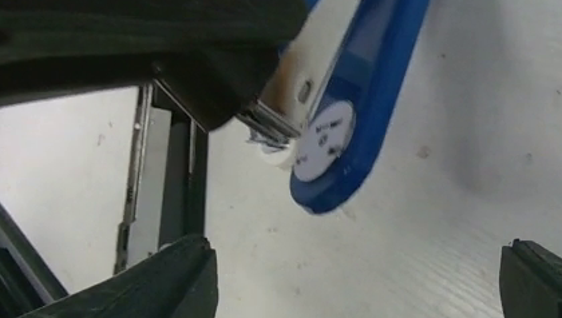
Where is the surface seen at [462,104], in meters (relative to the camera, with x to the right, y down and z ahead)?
(0.069, -0.021, 0.215)

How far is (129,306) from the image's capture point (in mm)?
100

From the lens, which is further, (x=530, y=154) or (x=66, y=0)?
(x=530, y=154)

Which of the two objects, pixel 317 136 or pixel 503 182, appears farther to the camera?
pixel 503 182

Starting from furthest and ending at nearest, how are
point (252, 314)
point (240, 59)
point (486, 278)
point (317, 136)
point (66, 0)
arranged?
point (252, 314)
point (486, 278)
point (317, 136)
point (240, 59)
point (66, 0)

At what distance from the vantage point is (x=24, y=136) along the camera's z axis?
524 millimetres

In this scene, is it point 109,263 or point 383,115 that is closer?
point 383,115

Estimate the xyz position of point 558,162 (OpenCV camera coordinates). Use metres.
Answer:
(0.093, 0.001, 0.184)

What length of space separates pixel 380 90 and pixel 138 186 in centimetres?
18.3

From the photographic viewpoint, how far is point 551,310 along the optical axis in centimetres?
10.3

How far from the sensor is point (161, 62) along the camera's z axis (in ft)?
0.51

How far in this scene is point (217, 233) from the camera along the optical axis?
314 mm

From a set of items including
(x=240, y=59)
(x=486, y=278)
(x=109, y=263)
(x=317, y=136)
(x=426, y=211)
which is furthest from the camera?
(x=109, y=263)

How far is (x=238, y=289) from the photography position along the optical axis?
11.64 inches

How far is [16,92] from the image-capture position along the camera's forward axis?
0.15m

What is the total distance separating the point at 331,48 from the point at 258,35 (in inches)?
2.61

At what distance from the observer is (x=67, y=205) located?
449mm

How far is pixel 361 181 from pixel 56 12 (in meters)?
0.09

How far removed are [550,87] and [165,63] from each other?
127 millimetres

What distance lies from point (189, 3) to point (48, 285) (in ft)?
1.22

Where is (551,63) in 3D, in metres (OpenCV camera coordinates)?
(0.094, -0.033, 0.191)

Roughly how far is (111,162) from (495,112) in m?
0.28

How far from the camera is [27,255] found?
19.27 inches
